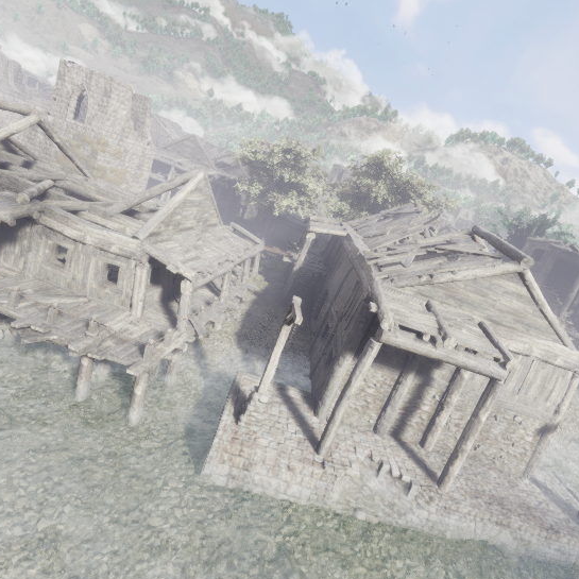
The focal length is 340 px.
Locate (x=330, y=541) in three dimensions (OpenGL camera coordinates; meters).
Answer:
(1.30, -7.61, -10.72)

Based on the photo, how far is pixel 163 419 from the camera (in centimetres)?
1325

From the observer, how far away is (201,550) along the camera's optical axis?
31.3 feet

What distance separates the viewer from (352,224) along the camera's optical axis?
24648 millimetres

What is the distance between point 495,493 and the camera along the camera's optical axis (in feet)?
43.0

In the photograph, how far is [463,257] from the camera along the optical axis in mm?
12998

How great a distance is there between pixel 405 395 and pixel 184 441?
8534mm

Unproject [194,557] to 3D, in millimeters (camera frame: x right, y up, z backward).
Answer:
(-2401, -6880, -9362)

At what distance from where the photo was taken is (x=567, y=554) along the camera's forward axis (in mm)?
12197

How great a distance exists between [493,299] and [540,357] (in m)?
3.25

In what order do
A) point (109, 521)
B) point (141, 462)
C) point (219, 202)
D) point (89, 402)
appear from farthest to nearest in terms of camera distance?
point (219, 202)
point (89, 402)
point (141, 462)
point (109, 521)

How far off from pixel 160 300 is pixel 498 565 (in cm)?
1640

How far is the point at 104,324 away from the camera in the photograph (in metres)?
13.3

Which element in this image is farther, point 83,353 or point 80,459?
point 83,353

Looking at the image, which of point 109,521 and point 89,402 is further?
point 89,402

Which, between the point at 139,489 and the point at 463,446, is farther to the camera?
the point at 463,446

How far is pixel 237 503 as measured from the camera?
11042mm

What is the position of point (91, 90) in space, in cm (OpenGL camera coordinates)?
(-1580, 1605, -2746)

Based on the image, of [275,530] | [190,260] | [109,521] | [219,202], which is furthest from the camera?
[219,202]

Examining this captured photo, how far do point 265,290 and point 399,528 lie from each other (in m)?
15.3

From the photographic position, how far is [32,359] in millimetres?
14114

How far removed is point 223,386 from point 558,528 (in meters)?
14.0

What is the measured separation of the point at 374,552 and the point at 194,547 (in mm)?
5378
